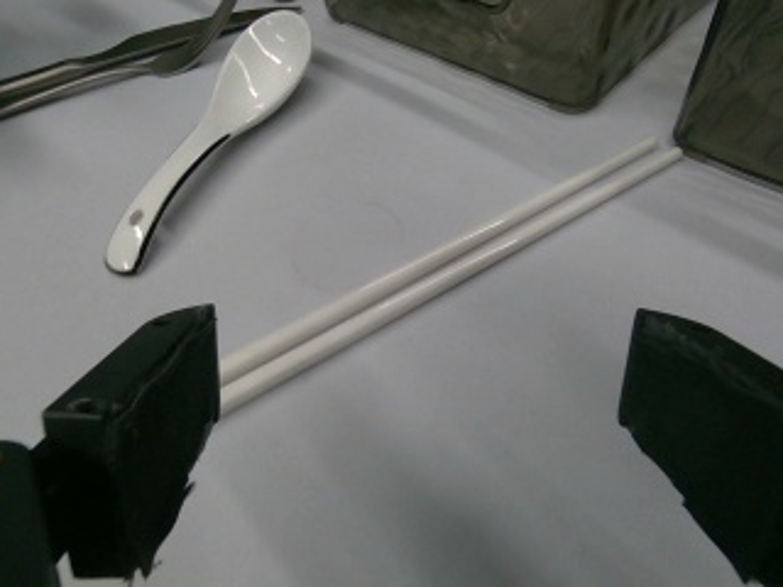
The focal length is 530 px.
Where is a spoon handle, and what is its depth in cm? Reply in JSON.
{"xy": [138, 223], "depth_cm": 19.1}
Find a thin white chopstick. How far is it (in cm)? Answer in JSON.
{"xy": [495, 250], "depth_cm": 16.7}
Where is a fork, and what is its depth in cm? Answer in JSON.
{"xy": [174, 62], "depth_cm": 26.8}
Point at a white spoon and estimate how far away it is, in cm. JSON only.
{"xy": [267, 57], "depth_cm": 22.9}
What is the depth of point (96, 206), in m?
0.219
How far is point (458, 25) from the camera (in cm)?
20.8
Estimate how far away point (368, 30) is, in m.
0.255
